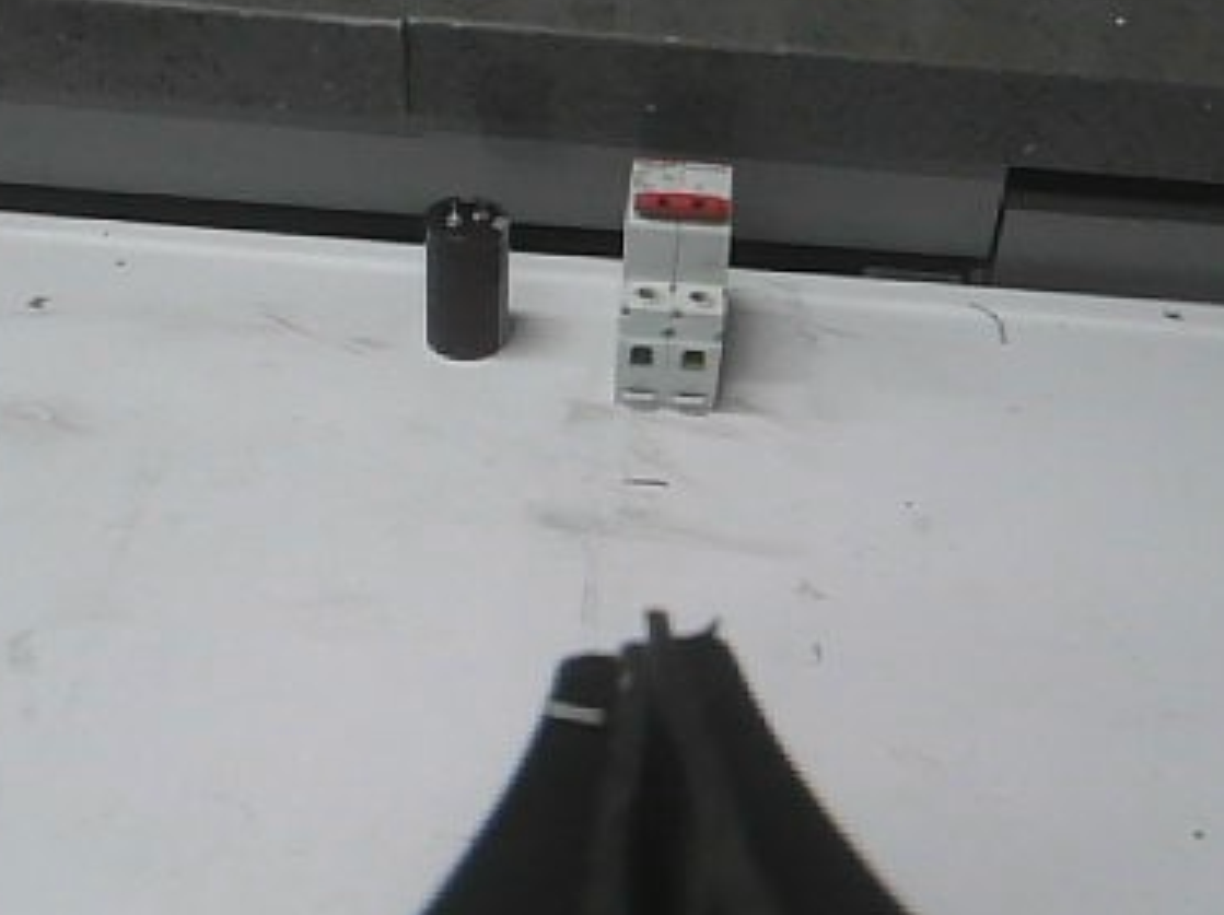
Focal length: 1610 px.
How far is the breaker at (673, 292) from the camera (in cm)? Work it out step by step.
True size ~ 8.3 cm
Edges: (667, 403), (682, 161)
Size in pixels = sqrt((682 - 667)**2 + (403 - 161)**2) = 242 px
Depth = focal length * true size / size in pixels = 1610 * 8.3 / 242 = 55.2 cm
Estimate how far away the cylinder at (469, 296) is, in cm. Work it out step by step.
True size ~ 5.8 cm
Edges: (469, 198), (469, 359)
Size in pixels = 359 - 198 = 161 px
Depth = focal length * true size / size in pixels = 1610 * 5.8 / 161 = 58.0 cm
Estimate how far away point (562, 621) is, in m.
0.472
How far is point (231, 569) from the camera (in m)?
0.483
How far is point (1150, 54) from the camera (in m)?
0.585
